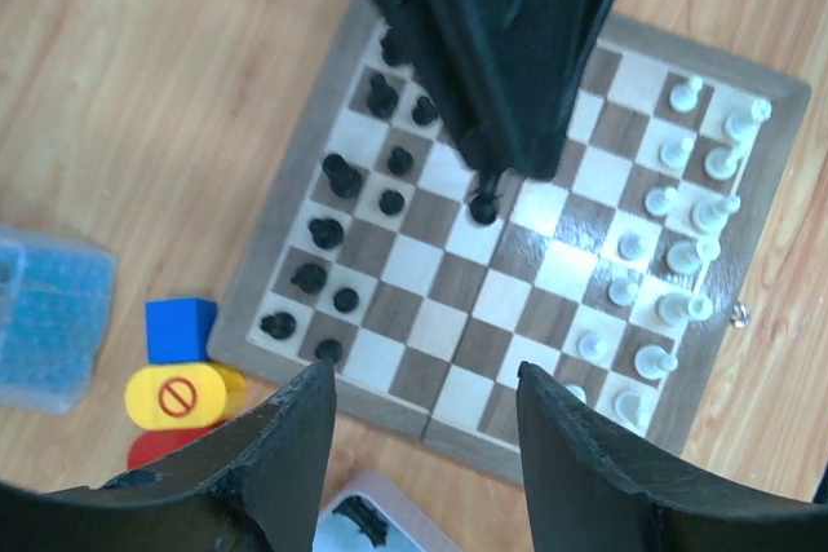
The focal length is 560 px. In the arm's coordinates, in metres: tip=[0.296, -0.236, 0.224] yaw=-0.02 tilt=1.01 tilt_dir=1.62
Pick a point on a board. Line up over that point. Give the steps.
Board: at (483, 296)
Where the gripper would land: (455, 375)
Gap right in the image ≈ 0.016 m
Gap up in the image ≈ 0.047 m
Image right, in the arm's axes = (cos(yaw), sin(yaw)) = (cos(-0.02), sin(-0.02)) = (1.000, -0.020)
Image up, in the arm's axes = (-sin(yaw), cos(yaw)) = (0.020, 1.000)
Move = gap right × image right + gap up × image up = 0.016 × (1.000, -0.020) + 0.047 × (0.020, 1.000) = (0.017, 0.047) m
Goal = tip + move = (0.296, -0.236) + (0.017, 0.047) = (0.313, -0.189) m
Length of the move = √(0.017² + 0.047²) = 0.050 m
Lined up to begin with (within 0.02 m)? 0.050 ≥ 0.02, so no
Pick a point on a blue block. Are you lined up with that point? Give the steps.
Blue block: at (180, 317)
Where the gripper would land: (455, 375)
Gap right in the image ≈ -0.167 m
Gap up in the image ≈ 0.033 m
Image right, in the arm's axes = (cos(yaw), sin(yaw)) = (cos(-0.02), sin(-0.02)) = (1.000, -0.020)
Image up, in the arm's axes = (-sin(yaw), cos(yaw)) = (0.020, 1.000)
Move = gap right × image right + gap up × image up = -0.167 × (1.000, -0.020) + 0.033 × (0.020, 1.000) = (-0.166, 0.036) m
Goal = tip + move = (0.296, -0.236) + (-0.166, 0.036) = (0.130, -0.200) m
Length of the move = √((-0.166)² + 0.036²) = 0.170 m
Lined up (within 0.02 m)? 0.170 ≥ 0.02, so no
